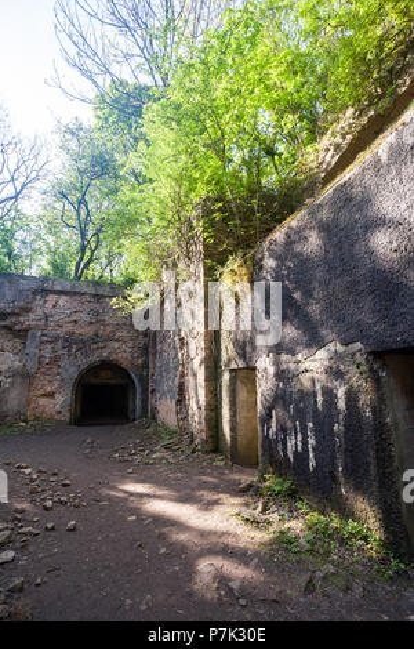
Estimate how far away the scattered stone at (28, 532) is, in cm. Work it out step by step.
Opposite edges: (18, 531), (39, 531)
Real size ~ 18.6 cm
Size in the image = 39 - 18 = 21 px
Focal length ~ 330 px
Depth = focal length * real size / size in the image = 330 * 18.6 / 21 = 292.3 cm
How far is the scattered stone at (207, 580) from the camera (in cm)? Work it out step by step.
Opposite edges: (206, 561), (206, 595)
Real size ~ 23.5 cm
Size in the image = 595 - 561 = 34 px
Depth = focal length * real size / size in the image = 330 * 23.5 / 34 = 228.1 cm
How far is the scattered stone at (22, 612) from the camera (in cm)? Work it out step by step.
Opposite edges: (9, 614), (32, 614)
Real size ~ 13.0 cm
Size in the image = 32 - 9 = 23 px
Depth = focal length * real size / size in the image = 330 * 13.0 / 23 = 186.5 cm
